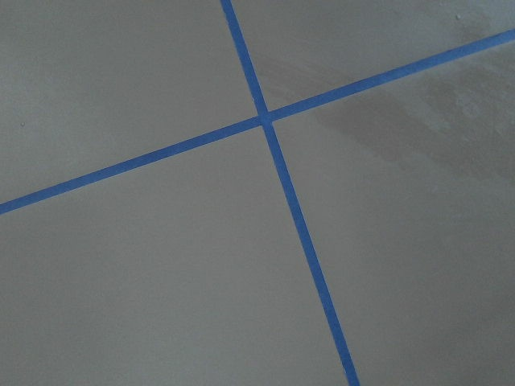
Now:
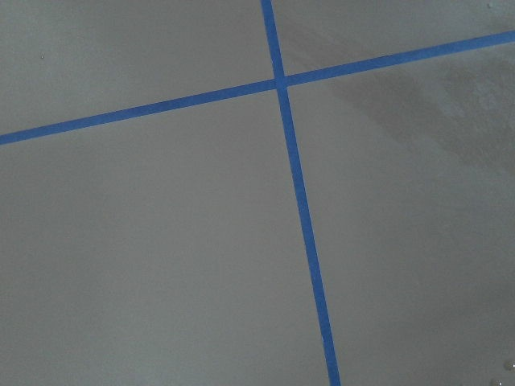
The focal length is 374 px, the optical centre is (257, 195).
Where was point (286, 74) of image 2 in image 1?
[269, 109]
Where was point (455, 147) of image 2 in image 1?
[447, 159]
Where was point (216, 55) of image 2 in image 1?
[197, 99]
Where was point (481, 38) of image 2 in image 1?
[455, 49]
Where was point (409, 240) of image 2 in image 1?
[416, 257]
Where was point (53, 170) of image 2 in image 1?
[48, 236]
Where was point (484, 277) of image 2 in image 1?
[496, 284]
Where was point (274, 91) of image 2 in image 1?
[260, 127]
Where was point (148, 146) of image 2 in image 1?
[141, 199]
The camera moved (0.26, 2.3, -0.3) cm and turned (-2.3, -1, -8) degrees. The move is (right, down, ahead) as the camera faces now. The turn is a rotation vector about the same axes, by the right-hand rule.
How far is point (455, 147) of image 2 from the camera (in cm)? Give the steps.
Match in image 1: (447, 159)
Lens distortion: small
Without the rotation = (447, 159) rotated by (2.3, 1, 8) degrees = (460, 171)
Disparity in y = 171 - 147 = 24 px
Pixels from centre = 171 - 195 = -24 px
Depth = (focal length * move down - pixels from centre * move ahead) / disparity = (374 * 2.3 - (-24) * (-0.3)) / 24 = (860.2 - 7.2) / 24 = 853 / 24 = 35.5 cm
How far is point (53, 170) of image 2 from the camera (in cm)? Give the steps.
Match in image 1: (48, 236)
Lens distortion: small
Without the rotation = (48, 236) rotated by (2.3, 1, 8) degrees = (54, 192)
Disparity in y = 192 - 170 = 22 px
Pixels from centre = 192 - 195 = -3 px
Depth = (focal length * move down - pixels from centre * move ahead) / disparity = (374 * 2.3 - (-3) * (-0.3)) / 22 = (860.2 - 0.9) / 22 = 859.3 / 22 = 39.1 cm
